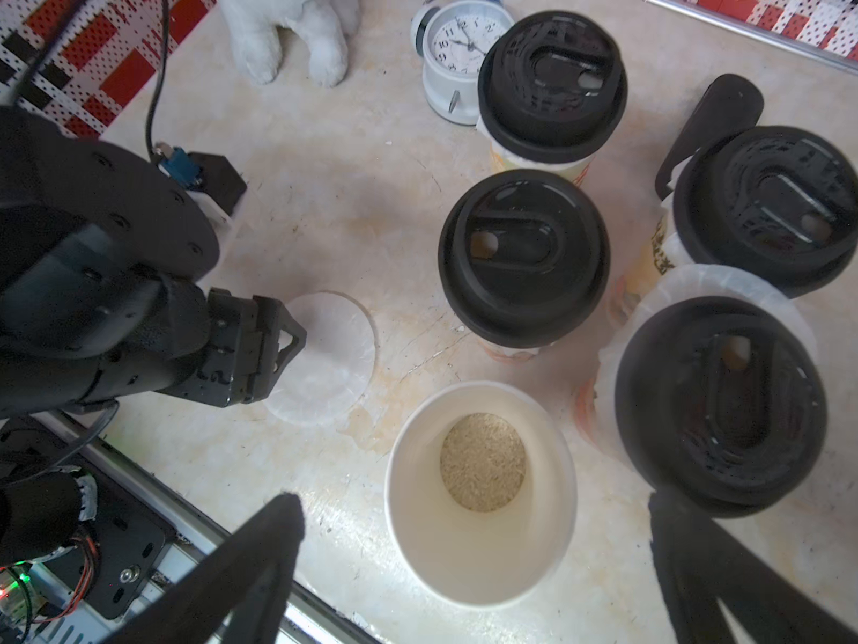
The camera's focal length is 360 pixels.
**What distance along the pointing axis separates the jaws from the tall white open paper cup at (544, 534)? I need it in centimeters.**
5 centimeters or so.

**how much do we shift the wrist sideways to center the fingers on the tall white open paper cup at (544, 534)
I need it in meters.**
It comes to 0.03 meters right.

